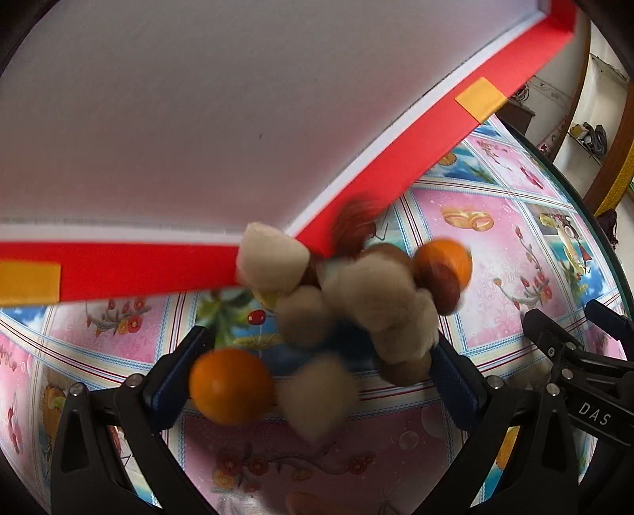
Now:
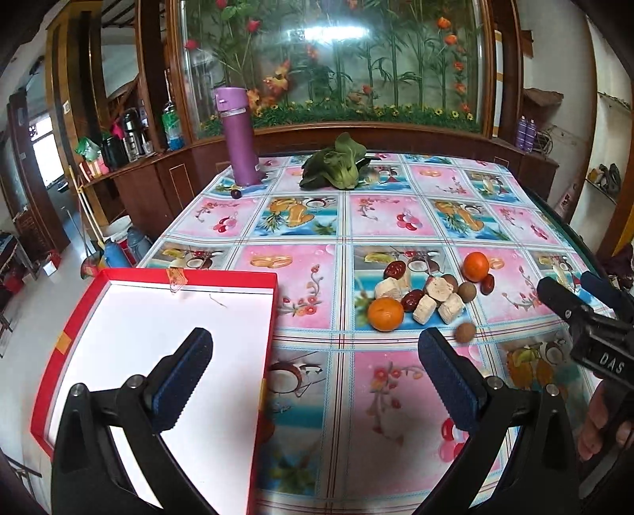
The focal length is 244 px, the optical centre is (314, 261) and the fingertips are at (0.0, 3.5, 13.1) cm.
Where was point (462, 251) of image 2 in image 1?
[423, 199]
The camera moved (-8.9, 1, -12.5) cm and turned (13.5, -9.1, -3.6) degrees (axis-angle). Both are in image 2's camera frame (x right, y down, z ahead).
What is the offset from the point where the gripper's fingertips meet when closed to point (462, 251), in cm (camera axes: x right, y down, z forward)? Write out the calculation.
In image 1: (423, 199)
Lens distortion: too large to triangulate
Depth ≈ 29.0 cm
Right of the camera ≈ 20.3 cm
Down from the camera ≈ -1.3 cm
Offset = (right, down, depth) - fingertips = (20.3, -1.3, 29.0) - (0.0, 3.5, 13.1) = (20.3, -4.8, 15.9) cm
Between the fingers? no
